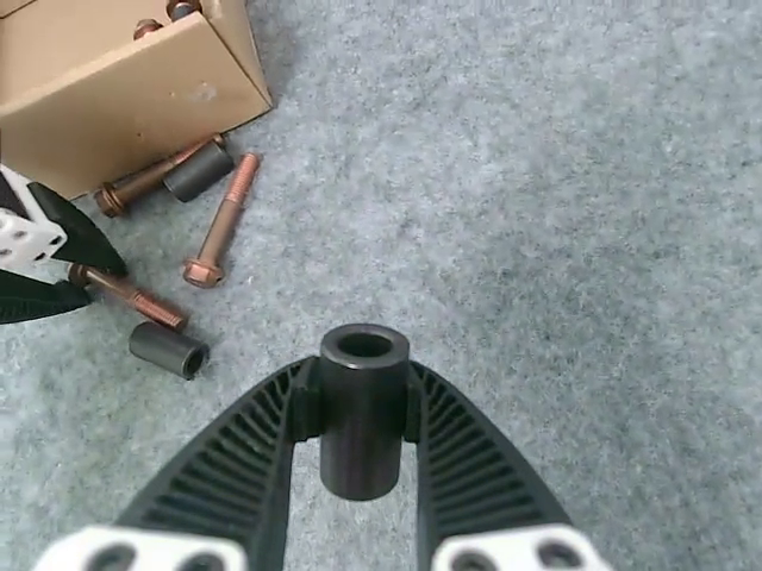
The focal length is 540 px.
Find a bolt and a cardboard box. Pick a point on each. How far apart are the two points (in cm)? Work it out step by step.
Bolt: at (203, 273), depth ≈ 25.8 cm
Cardboard box: at (99, 104), depth ≈ 25.6 cm
Gap in the image plane ≈ 9.4 cm
Depth gap = 25.8 - 25.6 = 0.2 cm
Total distance = √(gap in the image plane² + depth gap²) = √(9.4² + 0.2²) = 9.4 cm
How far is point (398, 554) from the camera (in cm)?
20.9
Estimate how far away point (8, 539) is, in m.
0.251
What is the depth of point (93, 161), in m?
0.287
